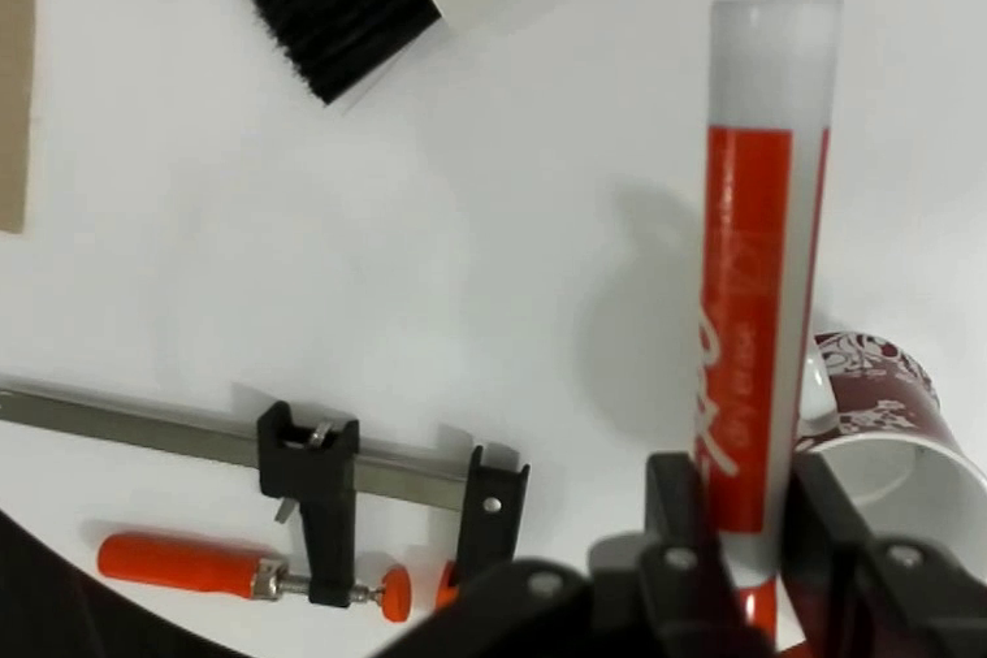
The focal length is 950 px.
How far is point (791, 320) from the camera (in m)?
0.14
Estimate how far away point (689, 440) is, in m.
0.43
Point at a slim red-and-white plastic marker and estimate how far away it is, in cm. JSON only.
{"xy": [775, 37], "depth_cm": 11.8}
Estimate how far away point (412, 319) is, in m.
0.42
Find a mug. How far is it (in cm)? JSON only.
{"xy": [873, 424], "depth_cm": 32.5}
